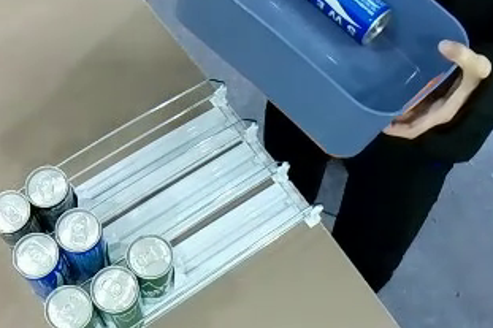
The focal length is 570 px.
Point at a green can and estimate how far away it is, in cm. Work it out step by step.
Location: (149, 254)
Endpoints: (135, 273), (171, 257)
Size in pixels = √((171 − 135)² + (273 − 257)²) = 39 px
True size ≈ 4.3 cm
Distance from the camera = focal length × true size / size in pixels = 570 × 4.3 / 39 = 62.8 cm
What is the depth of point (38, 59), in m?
0.827
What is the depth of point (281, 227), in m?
0.789
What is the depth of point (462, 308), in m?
1.795
